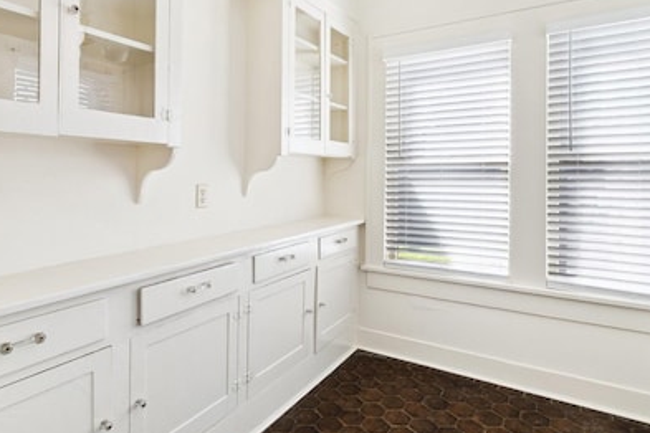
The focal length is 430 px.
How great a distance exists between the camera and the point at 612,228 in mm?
2446

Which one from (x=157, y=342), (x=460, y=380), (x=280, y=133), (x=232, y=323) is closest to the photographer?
(x=157, y=342)

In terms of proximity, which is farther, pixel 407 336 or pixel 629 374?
pixel 407 336

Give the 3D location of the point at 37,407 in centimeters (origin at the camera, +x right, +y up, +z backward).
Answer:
(-87, -57, -134)

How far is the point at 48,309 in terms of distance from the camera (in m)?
1.32

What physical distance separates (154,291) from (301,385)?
1.35 m

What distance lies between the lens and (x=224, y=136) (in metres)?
2.41

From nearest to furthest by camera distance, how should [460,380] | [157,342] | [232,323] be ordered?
[157,342] < [232,323] < [460,380]

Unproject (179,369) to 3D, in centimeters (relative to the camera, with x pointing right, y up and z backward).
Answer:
(-59, -61, -180)

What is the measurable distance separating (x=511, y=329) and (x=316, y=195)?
1606 millimetres

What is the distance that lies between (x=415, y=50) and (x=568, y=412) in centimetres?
241

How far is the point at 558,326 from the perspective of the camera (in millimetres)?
2651

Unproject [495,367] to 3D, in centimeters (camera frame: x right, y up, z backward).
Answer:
(109, -95, -285)

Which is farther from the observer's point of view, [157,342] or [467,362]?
[467,362]

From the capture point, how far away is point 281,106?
2.41 m

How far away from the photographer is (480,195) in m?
2.82

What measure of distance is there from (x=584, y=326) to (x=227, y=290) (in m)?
2.08

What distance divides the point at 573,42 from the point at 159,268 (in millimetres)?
2548

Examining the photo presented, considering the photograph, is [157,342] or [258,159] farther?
[258,159]

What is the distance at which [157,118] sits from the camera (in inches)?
67.1

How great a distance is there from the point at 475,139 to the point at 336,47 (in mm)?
1178

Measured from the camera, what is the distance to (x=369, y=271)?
10.7 ft

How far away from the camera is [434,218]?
3000 mm
